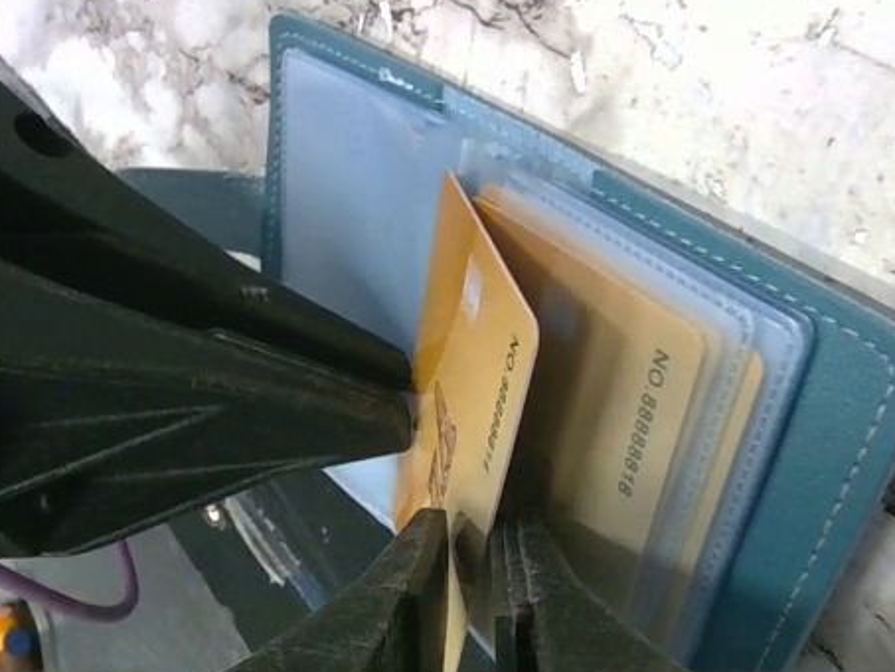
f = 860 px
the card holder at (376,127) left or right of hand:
left
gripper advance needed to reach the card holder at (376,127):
7 centimetres
